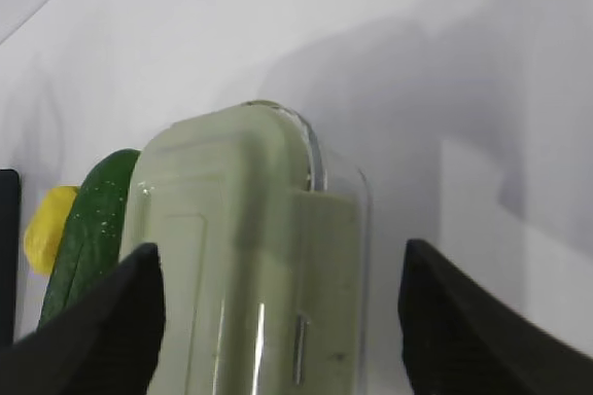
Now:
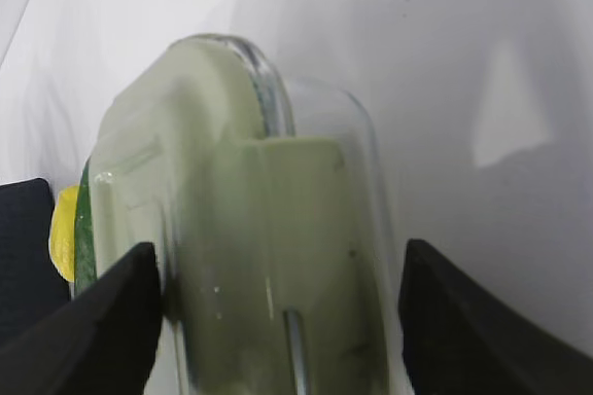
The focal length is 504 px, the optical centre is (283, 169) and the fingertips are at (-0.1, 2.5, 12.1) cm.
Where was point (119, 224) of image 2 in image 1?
[152, 229]
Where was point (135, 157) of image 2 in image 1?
[186, 178]
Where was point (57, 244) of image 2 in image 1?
[36, 235]
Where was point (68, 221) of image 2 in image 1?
[56, 217]
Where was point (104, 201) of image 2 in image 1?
[142, 207]
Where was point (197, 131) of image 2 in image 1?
[257, 173]
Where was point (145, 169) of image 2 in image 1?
[195, 189]
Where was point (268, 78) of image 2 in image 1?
[316, 148]
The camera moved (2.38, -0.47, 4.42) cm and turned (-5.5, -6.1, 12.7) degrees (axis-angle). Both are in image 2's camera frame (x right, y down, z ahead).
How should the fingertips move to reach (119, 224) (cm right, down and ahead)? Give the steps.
In image 1: (152, 229)
Lens distortion: small
Corrected for the turn = (152, 229) rotated by (5.5, 6.1, -12.7) degrees = (219, 201)
Parallax in x = 219 - 119 = 100 px
Pixels from centre = 219 - 283 = -64 px
Depth = (focal length · move right - pixels from centre · move ahead) / parallax = (504 · 2.38 - (-64) · 4.42) / 100 = (1199.52 - (-282.88)) / 100 = 1482.4 / 100 = 14.8 cm
Right of the camera = (x - centre x) · depth / focal length = (119 - 283) · 14.8 / 504 = -4.8 cm
Down from the camera = (y - centre y) · depth / focal length = (224 - 169) · 14.8 / 504 = 1.6 cm
From the fingertips = (right, down, depth) - fingertips = (-4.8, 1.6, 14.8) - (-0.1, 2.5, 12.1) = (-4.7, -0.9, 2.7) cm
Between the fingers? no
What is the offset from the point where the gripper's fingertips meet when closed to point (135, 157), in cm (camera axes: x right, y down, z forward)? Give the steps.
In image 1: (186, 178)
Lens distortion: small
Corrected for the turn = (186, 178) rotated by (5.5, 6.1, -12.7) degrees = (239, 145)
Parallax in x = 239 - 135 = 104 px
Pixels from centre = 239 - 283 = -44 px
Depth = (focal length · move right - pixels from centre · move ahead) / parallax = (504 · 2.38 - (-44) · 4.42) / 104 = (1199.52 - (-194.48)) / 104 = 1394 / 104 = 13.4 cm
Right of the camera = (x - centre x) · depth / focal length = (135 - 283) · 13.4 / 504 = -3.9 cm
Down from the camera = (y - centre y) · depth / focal length = (157 - 169) · 13.4 / 504 = -0.3 cm
From the fingertips = (right, down, depth) - fingertips = (-3.9, -0.3, 13.4) - (-0.1, 2.5, 12.1) = (-3.8, -2.8, 1.3) cm
Between the fingers? no
